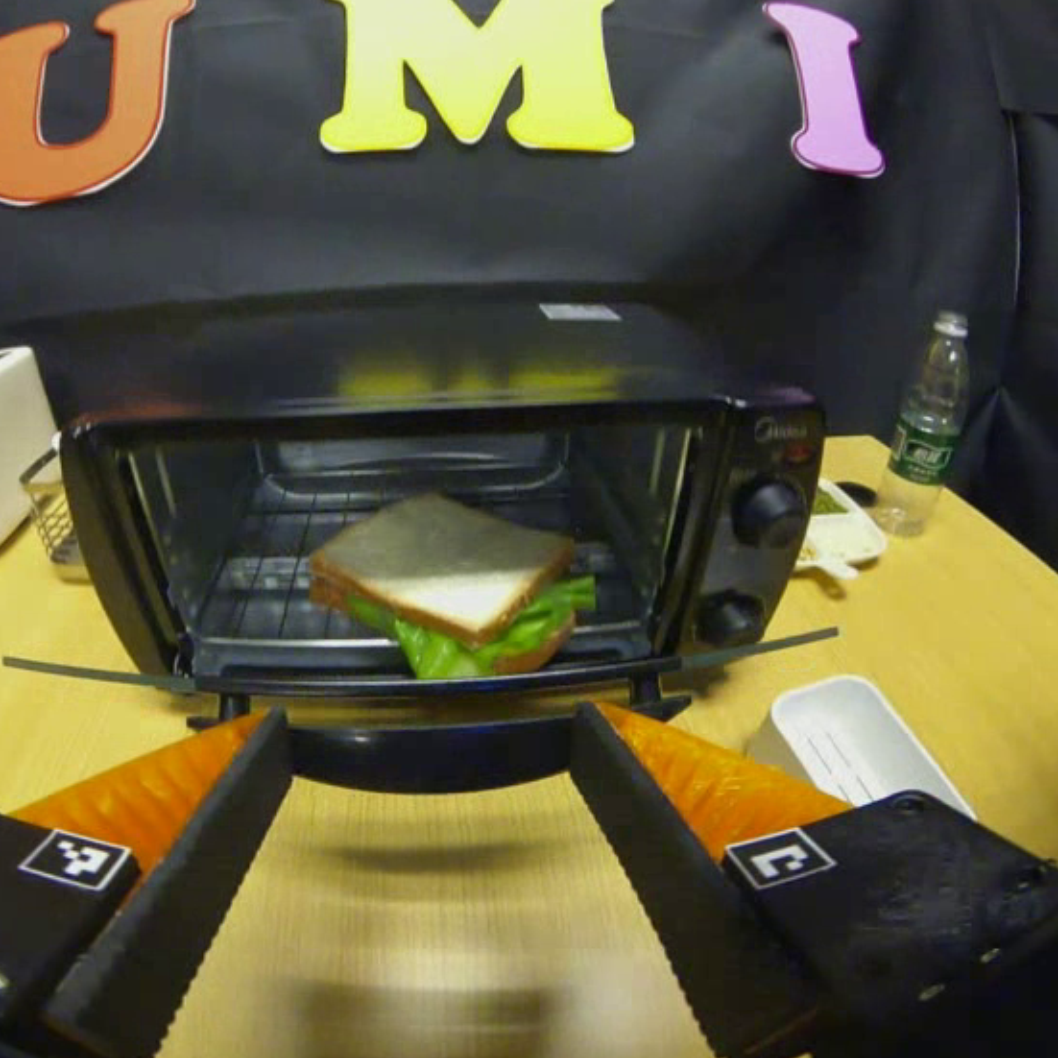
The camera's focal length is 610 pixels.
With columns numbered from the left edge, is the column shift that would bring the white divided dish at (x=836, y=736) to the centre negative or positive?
negative
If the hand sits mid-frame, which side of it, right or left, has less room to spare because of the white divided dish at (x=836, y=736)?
right
